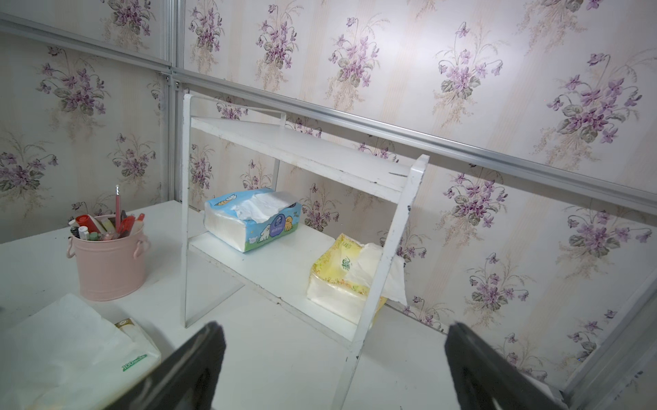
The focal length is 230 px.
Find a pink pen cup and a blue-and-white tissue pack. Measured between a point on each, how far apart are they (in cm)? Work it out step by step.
Pink pen cup: pixel (110, 261), depth ≈ 39.5 cm
Blue-and-white tissue pack: pixel (249, 218), depth ≈ 34.6 cm
Gap across the image ≈ 26.7 cm
Depth gap = 39.5 - 34.6 = 4.9 cm
Straight-line distance = √(gap across the image² + depth gap²) = √(26.7² + 4.9²) = 27.1 cm
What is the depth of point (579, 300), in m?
0.47
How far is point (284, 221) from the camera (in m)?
0.41
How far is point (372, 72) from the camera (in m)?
0.53
